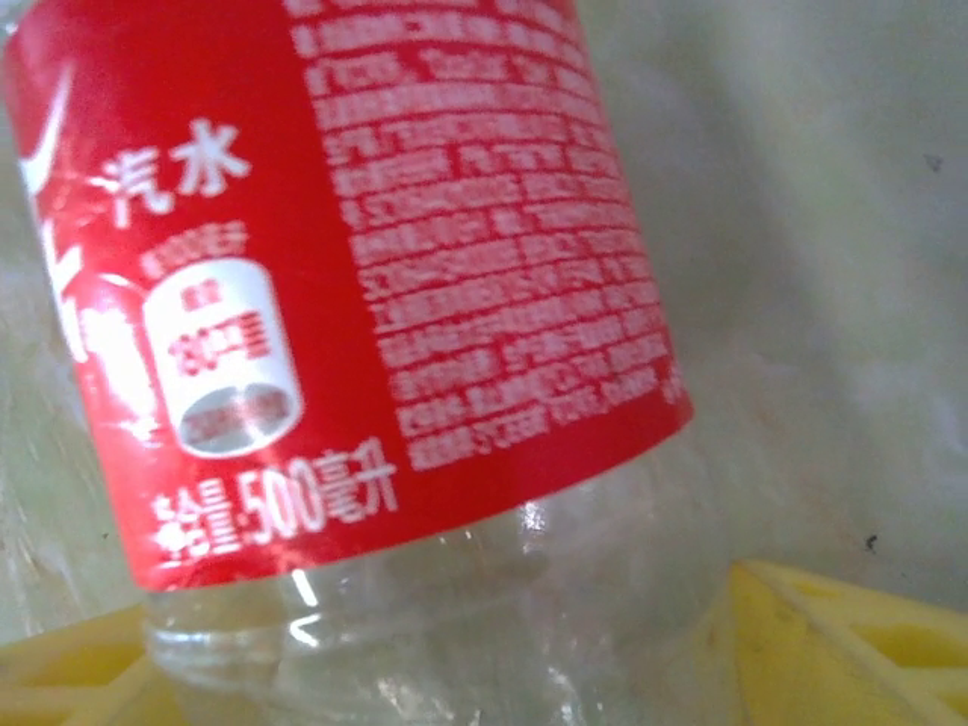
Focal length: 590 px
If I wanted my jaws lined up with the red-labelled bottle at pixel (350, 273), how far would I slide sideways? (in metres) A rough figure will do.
0.01m left.
